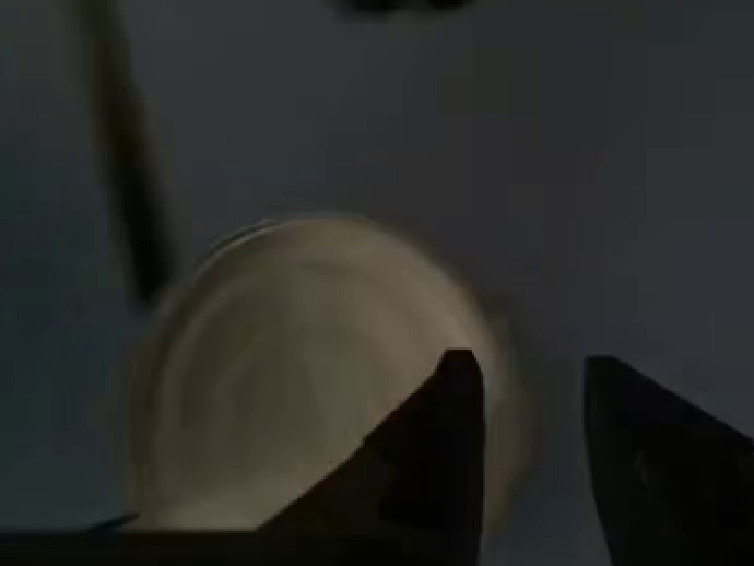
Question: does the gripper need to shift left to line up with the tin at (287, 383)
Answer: yes

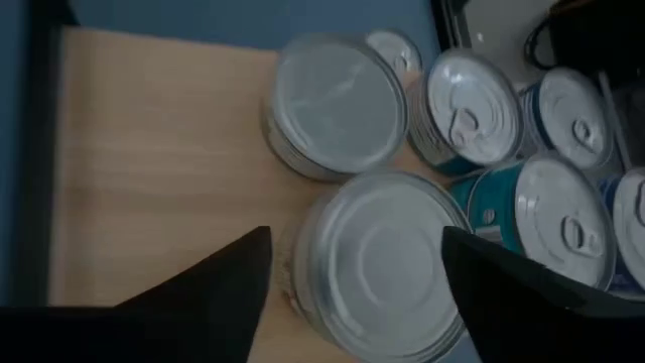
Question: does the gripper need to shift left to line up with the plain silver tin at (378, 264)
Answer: no

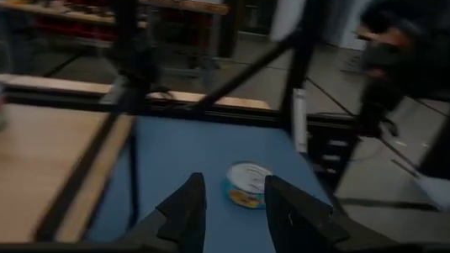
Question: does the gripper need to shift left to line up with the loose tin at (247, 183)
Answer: no

